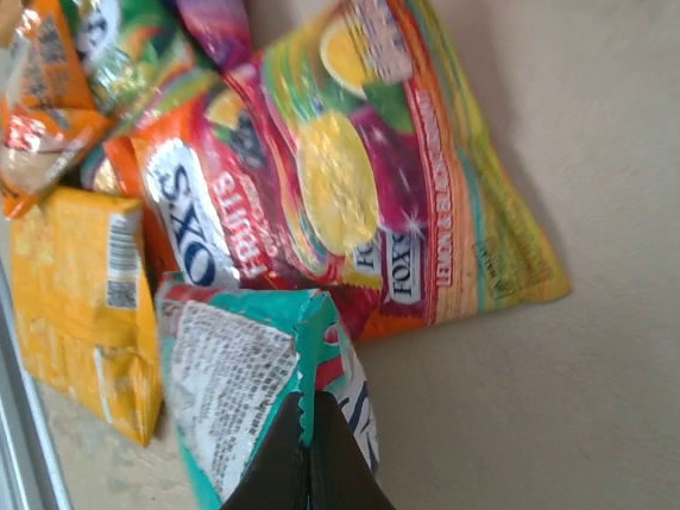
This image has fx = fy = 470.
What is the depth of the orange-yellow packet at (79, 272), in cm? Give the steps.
Real size ≈ 12.1 cm
Edges: (71, 189), (95, 413)
Apparent size = √((95 − 71)² + (413 − 189)²) = 225 px
Distance = focal length × real size ÷ apparent size = 470 × 12.1 ÷ 225 = 25.3 cm
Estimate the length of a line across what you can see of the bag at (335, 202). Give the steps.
Real size ≈ 14.1 cm
Edges: (185, 277), (486, 127)
Apparent size = √((486 − 185)² + (277 − 127)²) = 336 px
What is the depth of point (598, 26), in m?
0.167
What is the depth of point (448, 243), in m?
0.163
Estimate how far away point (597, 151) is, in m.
0.162
